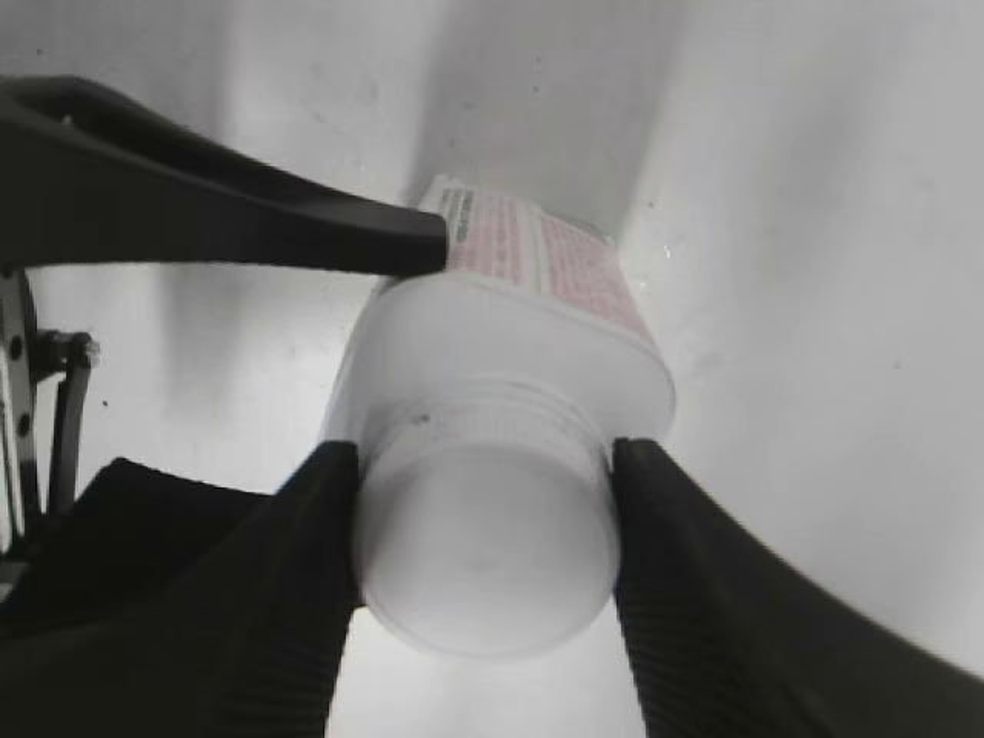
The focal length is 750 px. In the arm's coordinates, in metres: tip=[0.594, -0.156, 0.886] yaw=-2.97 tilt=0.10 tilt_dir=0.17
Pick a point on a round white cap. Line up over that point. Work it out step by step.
Round white cap: pixel (485, 545)
Spot straight below the gripper: (488, 499)
Error right in the picture: about 0.002 m
Error up in the picture: about 0.004 m
Picture right, in the arm's axes = (cos(yaw), sin(yaw)) = (cos(-2.97), sin(-2.97)) = (-0.985, -0.171)
Picture up, in the arm's axes = (-sin(yaw), cos(yaw)) = (0.171, -0.985)
Move = error right * picture right + error up * picture up = 0.002 * (-0.985, -0.171) + 0.004 * (0.171, -0.985) = (-0.001, -0.004) m
New position = tip + move = (0.594, -0.156) + (-0.001, -0.004) = (0.593, -0.160) m
Distance to move = sqrt((-0.001)^2 + (-0.004)^2) = 0.004 m
Lined up already (within 0.02 m)? 0.004 < 0.02, so yes
